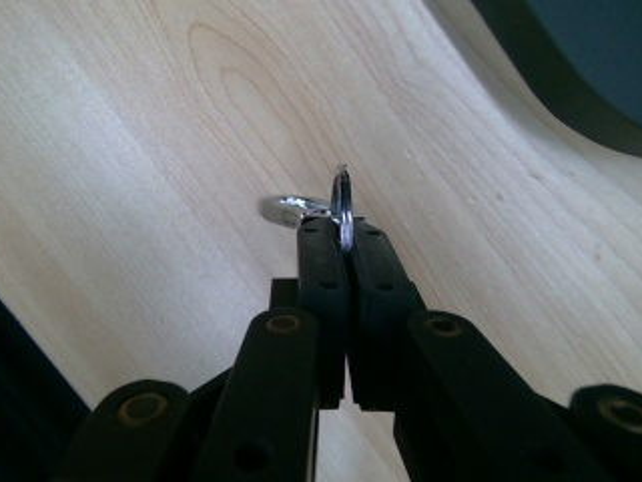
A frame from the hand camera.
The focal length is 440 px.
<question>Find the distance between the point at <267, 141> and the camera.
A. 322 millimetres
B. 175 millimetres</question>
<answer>B</answer>
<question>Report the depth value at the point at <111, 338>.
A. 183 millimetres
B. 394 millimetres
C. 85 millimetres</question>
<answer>A</answer>
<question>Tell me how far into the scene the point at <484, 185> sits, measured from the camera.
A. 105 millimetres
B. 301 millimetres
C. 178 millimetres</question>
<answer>C</answer>
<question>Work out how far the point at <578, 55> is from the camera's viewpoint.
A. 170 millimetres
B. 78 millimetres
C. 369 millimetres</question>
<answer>A</answer>
